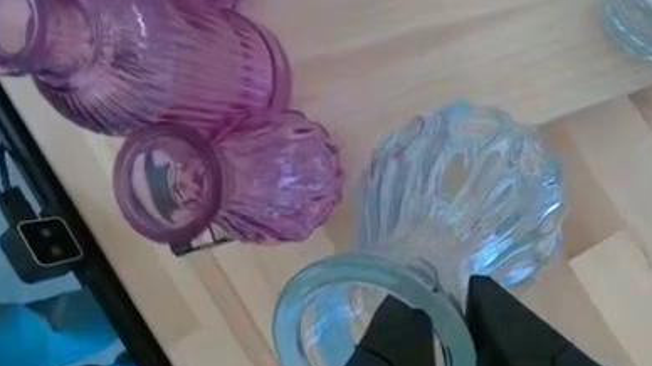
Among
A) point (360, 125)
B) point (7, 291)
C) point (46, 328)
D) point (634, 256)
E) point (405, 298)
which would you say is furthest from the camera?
point (7, 291)

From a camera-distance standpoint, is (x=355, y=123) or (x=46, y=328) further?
(x=46, y=328)

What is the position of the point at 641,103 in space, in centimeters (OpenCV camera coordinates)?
(21.2, -5.4, 35.0)

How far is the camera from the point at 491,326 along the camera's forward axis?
7.9 centimetres

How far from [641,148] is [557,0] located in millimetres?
116

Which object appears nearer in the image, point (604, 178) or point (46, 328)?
point (604, 178)

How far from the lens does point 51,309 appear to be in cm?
118.2

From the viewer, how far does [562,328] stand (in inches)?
14.59

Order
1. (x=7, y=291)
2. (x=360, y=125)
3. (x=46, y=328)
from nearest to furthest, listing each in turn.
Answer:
(x=360, y=125), (x=46, y=328), (x=7, y=291)

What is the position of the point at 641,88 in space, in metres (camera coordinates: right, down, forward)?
(0.210, -0.064, 0.347)

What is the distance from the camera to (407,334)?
7.9 cm

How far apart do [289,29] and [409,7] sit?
0.308 ft

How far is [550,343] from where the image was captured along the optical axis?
0.07 metres

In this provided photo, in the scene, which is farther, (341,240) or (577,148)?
(341,240)

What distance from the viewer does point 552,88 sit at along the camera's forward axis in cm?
37.0

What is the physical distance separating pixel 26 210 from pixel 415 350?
49.3 cm

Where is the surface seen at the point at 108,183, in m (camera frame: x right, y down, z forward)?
(-0.187, 0.002, 0.499)

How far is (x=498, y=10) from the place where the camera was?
38.2 centimetres

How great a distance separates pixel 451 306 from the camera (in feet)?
0.29

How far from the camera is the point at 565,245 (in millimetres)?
368

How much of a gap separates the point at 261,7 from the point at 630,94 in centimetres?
28.0

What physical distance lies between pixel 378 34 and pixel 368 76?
0.103 feet

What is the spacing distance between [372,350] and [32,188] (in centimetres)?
51.5
